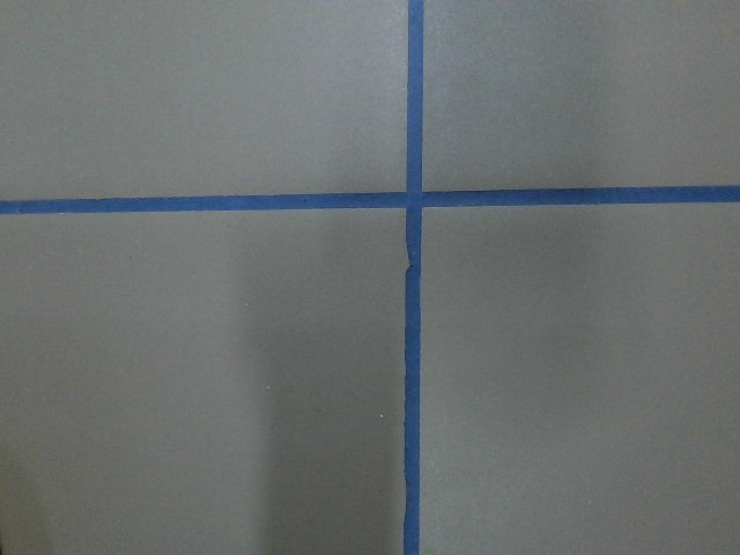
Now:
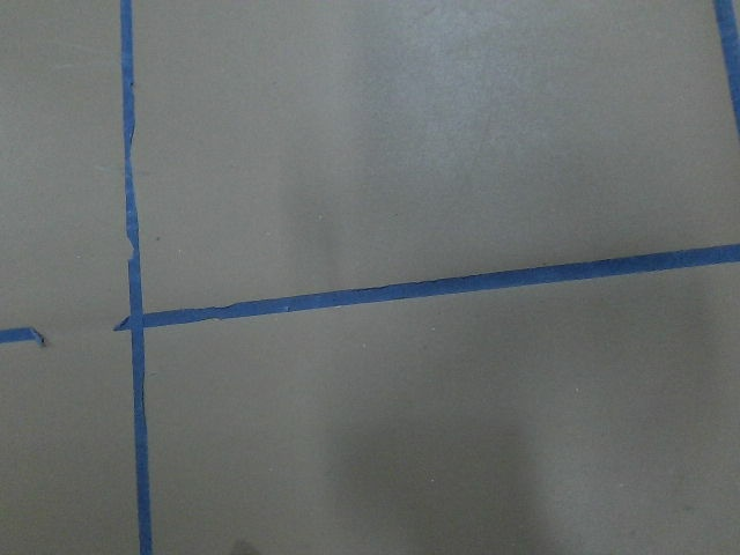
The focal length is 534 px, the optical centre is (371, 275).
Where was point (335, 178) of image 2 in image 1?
[73, 94]
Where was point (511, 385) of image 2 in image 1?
[198, 297]
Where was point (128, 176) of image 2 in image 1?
out of view
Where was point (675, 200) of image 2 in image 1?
[350, 149]
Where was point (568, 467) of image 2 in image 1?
[234, 370]
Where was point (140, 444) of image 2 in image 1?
out of view
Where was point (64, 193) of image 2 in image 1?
out of view
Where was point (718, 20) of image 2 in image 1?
out of view
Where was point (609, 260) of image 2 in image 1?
[290, 196]
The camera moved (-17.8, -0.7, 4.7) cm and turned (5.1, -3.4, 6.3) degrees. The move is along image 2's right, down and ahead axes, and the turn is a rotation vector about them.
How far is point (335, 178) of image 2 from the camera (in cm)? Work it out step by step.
Same point in image 1: (73, 94)
Lens distortion: small
Without the rotation = (73, 94) rotated by (-5.1, 3.4, -6.3) degrees = (105, 180)
Disparity in x = 105 − 335 = -230 px
Pixels from centre = 105 − 371 = -266 px
Depth = (focal length × move right − pixels from centre × move ahead) / disparity = (534 × (-17.8) − (-266) × 4.7) / (-230) = (-9505.2 − (-1250.2)) / (-230) = -8255 / (-230) = 35.9 cm
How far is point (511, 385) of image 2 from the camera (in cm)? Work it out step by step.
Same point in image 1: (198, 297)
Lens distortion: small
Without the rotation = (198, 297) rotated by (-5.1, 3.4, -6.3) degrees = (237, 361)
Disparity in x = 237 − 511 = -274 px
Pixels from centre = 237 − 371 = -134 px
Depth = (focal length × move right − pixels from centre × move ahead) / disparity = (534 × (-17.8) − (-134) × 4.7) / (-274) = (-9505.2 − (-629.8)) / (-274) = -8875.4 / (-274) = 32.4 cm
